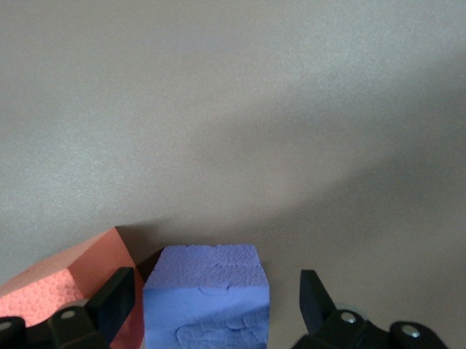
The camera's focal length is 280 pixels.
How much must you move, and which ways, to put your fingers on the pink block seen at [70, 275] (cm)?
It's 6.2 cm to the left, 2.3 cm up and 4.0 cm back.
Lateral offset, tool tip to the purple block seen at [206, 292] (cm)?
About 0.3 cm to the left.
